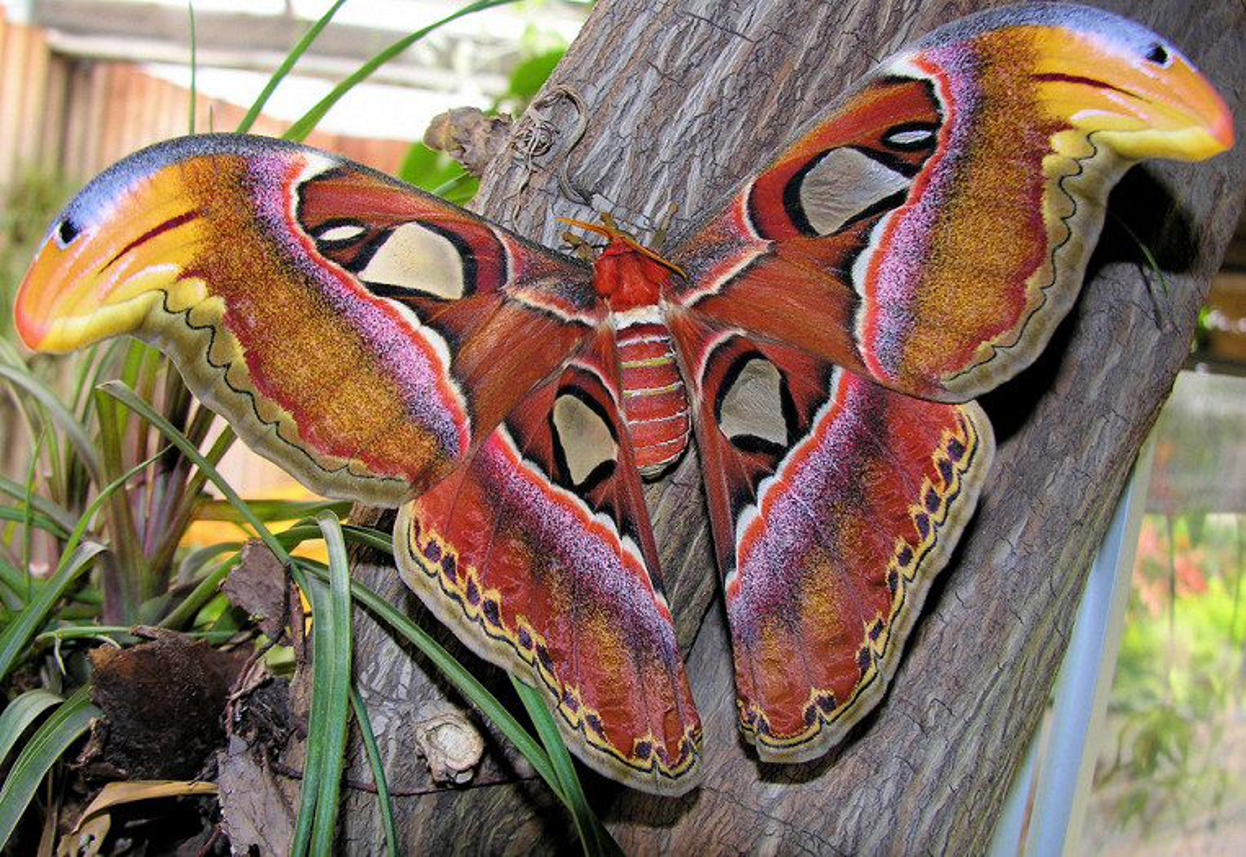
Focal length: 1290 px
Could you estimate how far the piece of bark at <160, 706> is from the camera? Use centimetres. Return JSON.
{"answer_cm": 27}

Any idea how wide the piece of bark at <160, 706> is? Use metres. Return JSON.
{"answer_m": 0.03}

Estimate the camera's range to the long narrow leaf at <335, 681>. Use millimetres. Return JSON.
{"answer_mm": 241}

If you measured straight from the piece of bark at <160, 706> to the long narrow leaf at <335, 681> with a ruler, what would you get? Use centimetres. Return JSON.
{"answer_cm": 6}

